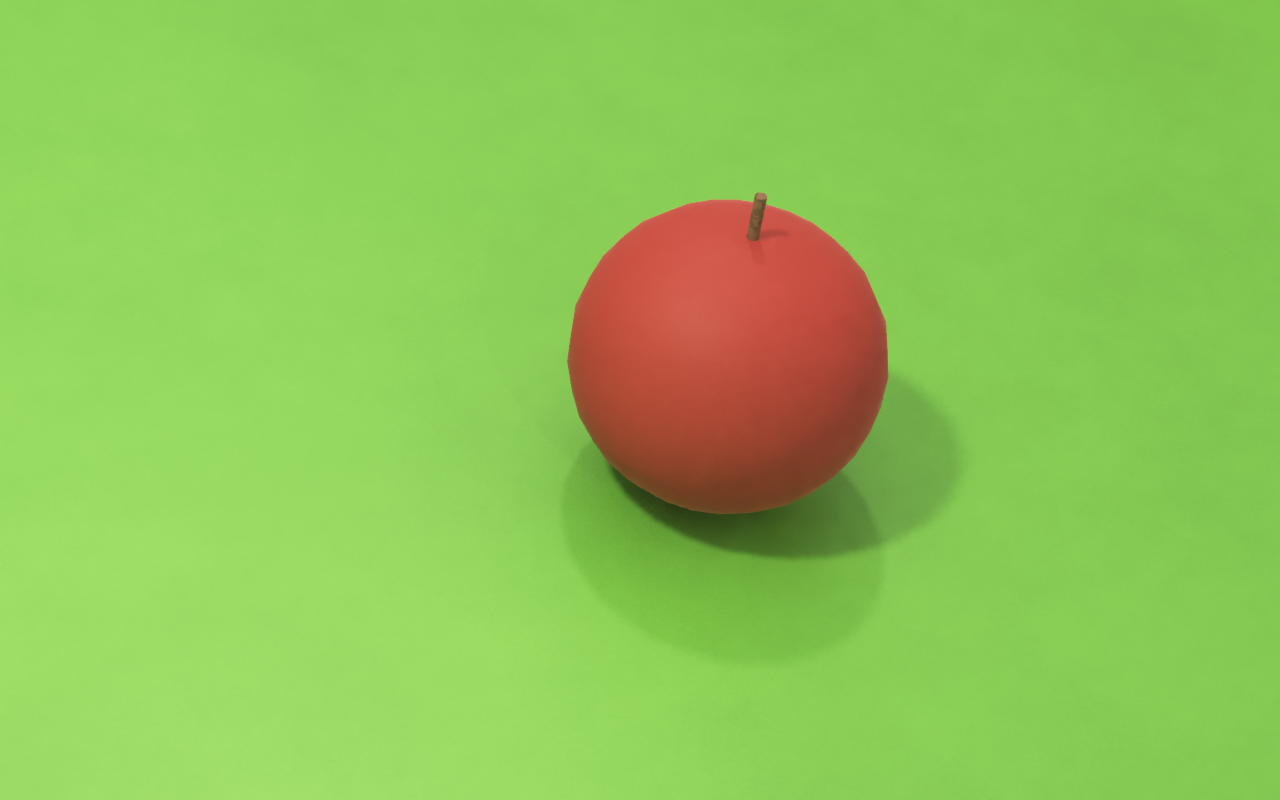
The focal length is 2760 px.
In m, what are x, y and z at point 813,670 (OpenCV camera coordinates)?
(0.034, 0.054, 0.547)

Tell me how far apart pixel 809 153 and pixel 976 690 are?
7.39 inches

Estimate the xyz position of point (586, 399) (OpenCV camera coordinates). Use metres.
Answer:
(-0.011, 0.000, 0.559)

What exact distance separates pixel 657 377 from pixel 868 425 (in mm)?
48

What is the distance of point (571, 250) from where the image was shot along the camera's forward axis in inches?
25.41

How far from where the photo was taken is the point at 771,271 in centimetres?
54.7

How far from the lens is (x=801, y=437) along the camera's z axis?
54.7cm

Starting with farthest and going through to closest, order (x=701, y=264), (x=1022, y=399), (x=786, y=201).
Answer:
(x=786, y=201), (x=1022, y=399), (x=701, y=264)

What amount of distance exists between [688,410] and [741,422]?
1.1cm

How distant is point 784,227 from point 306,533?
4.51 inches

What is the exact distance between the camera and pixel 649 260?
0.55 metres

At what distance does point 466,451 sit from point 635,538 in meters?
0.04

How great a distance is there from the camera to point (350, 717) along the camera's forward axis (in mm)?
519

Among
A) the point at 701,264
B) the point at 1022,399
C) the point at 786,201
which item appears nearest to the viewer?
the point at 701,264

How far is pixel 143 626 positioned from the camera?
0.53 metres

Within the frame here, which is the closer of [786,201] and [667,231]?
[667,231]

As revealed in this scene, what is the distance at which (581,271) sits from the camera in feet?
2.10

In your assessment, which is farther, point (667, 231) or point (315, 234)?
point (315, 234)

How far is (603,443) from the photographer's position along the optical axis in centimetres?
56.1

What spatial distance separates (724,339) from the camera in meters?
0.54

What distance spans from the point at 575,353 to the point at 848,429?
0.06 meters

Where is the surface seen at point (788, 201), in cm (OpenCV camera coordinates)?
(3.6, -4.8, 67.4)
